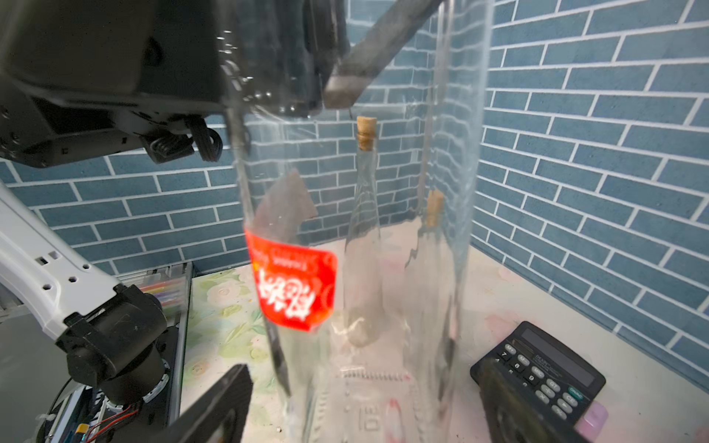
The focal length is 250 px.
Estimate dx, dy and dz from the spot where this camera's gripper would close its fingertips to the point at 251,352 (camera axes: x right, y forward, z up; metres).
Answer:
(-0.179, 0.322, -0.142)

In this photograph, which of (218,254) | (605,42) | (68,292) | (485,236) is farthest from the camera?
(485,236)

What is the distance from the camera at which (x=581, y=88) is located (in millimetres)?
476

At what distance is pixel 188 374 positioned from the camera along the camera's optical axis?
383mm

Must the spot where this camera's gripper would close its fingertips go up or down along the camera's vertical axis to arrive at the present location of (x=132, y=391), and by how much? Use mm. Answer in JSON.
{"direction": "down", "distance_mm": 147}

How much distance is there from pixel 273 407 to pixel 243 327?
0.162 metres

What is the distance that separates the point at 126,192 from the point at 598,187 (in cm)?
93.5

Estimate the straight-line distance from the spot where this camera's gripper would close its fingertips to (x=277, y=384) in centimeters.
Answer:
34.1

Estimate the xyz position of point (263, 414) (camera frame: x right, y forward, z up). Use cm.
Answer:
(-12.9, 33.8, -23.4)

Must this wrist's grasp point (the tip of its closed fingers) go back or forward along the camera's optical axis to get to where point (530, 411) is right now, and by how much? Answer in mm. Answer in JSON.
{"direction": "back", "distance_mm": 27}

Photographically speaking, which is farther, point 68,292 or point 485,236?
point 485,236

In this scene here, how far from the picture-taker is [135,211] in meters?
0.522

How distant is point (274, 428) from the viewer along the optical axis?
0.324 m

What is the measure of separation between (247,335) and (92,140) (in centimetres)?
36.0

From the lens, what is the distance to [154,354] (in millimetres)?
344

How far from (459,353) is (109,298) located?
502 millimetres

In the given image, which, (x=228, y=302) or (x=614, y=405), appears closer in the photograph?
(x=614, y=405)

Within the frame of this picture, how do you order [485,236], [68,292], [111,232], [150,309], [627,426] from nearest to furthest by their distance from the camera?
[68,292]
[150,309]
[627,426]
[111,232]
[485,236]

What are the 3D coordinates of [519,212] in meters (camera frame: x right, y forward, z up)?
(0.406, 0.628, 0.041)

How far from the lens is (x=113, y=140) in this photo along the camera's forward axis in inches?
7.05

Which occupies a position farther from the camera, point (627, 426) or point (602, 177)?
point (602, 177)

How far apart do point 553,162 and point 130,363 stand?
80.9 cm

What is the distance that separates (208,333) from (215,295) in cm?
10.0

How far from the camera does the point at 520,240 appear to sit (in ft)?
2.099

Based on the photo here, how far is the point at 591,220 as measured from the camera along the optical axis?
50.2cm

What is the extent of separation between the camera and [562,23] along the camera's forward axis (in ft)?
1.587

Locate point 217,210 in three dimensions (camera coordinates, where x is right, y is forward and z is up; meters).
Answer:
(-0.335, 0.595, 0.043)
